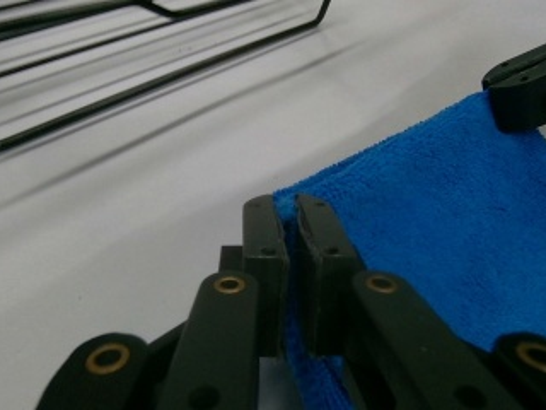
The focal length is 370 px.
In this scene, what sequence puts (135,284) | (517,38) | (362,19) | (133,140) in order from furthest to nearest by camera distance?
(517,38)
(362,19)
(133,140)
(135,284)

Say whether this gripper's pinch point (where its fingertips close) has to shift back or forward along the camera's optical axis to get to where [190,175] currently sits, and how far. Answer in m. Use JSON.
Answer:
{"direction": "forward", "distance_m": 0.041}

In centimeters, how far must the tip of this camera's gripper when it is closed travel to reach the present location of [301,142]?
7.6

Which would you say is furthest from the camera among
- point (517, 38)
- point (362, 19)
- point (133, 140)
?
point (517, 38)

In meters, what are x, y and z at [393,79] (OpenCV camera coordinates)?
(0.070, -0.074, 0.223)

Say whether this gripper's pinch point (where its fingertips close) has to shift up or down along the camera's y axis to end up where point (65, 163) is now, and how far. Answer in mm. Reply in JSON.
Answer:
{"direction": "up", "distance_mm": 23}

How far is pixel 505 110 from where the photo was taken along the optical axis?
163mm

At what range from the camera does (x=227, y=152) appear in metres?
0.17

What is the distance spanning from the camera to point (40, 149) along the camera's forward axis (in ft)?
0.47

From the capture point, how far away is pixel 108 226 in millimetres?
133

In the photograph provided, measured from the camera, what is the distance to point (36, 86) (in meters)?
0.16

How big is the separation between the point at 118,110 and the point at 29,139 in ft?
0.13

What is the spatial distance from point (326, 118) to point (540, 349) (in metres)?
0.15

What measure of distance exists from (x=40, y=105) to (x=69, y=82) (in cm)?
1.8

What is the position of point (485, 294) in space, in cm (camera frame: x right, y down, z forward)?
(7.5, 3.2, 13.7)

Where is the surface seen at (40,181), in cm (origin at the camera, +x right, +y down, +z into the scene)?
(-9.0, -0.9, 13.6)

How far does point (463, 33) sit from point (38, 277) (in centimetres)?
30.2

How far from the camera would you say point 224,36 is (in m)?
0.21

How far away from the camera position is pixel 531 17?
1.017 feet

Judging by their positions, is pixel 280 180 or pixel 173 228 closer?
pixel 173 228

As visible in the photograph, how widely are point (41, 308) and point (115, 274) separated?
0.03 m

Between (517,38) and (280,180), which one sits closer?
(280,180)

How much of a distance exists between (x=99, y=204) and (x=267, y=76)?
0.368 feet

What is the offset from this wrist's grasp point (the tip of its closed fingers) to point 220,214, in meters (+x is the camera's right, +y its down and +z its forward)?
(-0.023, -0.003, 0.034)

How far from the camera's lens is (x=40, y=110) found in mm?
153

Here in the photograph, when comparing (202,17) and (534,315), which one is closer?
(534,315)

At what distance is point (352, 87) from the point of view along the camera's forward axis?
210mm
